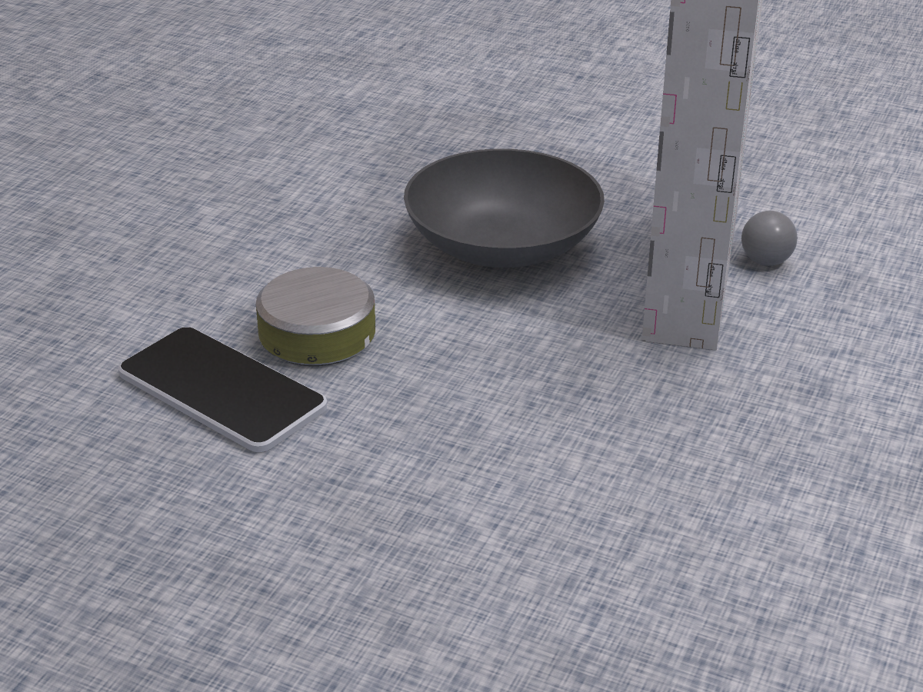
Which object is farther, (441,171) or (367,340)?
(441,171)

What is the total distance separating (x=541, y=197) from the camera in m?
1.280

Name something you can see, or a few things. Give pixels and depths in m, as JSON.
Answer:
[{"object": "phone", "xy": [223, 388], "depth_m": 1.073}, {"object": "ball", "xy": [769, 237], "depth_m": 1.193}]

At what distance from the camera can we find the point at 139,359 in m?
1.101

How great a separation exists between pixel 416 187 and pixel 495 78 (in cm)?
28.9

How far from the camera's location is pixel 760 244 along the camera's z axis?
1.196 metres

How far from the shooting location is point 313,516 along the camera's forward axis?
0.978 meters

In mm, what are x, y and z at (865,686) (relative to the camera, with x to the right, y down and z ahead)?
(223, 188, 863)

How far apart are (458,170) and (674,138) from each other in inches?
11.13

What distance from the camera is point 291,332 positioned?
1090 mm

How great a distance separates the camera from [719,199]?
3.467 feet

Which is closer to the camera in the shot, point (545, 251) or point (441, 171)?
point (545, 251)

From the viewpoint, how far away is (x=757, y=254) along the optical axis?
120.2 centimetres

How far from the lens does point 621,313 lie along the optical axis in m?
1.166

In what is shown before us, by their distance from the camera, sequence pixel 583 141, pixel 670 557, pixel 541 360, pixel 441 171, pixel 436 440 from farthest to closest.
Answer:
1. pixel 583 141
2. pixel 441 171
3. pixel 541 360
4. pixel 436 440
5. pixel 670 557

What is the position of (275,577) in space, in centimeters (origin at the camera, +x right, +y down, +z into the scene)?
(-11.1, 13.8, 93.2)

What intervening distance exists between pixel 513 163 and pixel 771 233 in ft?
0.740

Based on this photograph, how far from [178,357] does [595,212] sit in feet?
1.137
